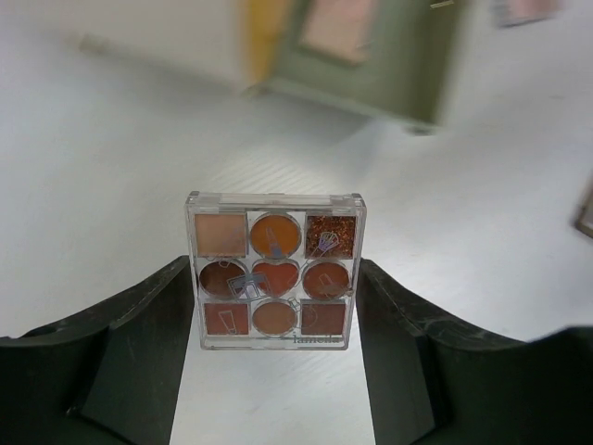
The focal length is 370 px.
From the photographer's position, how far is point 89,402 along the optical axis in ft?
0.226

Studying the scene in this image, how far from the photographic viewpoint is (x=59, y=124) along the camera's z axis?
0.288m

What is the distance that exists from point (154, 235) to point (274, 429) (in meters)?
0.182

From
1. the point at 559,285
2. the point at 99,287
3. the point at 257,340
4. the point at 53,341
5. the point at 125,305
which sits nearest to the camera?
the point at 53,341

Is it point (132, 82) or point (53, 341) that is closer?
point (53, 341)

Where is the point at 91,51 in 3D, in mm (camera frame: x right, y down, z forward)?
(-161, -141, 292)

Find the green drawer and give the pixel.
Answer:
(408, 65)

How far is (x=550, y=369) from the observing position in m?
0.041

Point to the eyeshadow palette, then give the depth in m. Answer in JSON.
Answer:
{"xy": [274, 271], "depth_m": 0.141}

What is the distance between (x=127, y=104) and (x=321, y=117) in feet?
0.520

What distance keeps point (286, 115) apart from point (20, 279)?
0.247 m

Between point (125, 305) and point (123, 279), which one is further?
point (123, 279)

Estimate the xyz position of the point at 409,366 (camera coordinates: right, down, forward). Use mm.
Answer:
(26, 31, 80)

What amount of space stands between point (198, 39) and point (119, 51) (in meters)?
0.066

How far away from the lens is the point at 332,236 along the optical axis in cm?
13.6

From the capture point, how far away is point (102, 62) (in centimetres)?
29.2

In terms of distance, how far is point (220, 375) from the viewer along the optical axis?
287mm

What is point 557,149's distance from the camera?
31.4 cm

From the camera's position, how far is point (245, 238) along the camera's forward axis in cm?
13.3
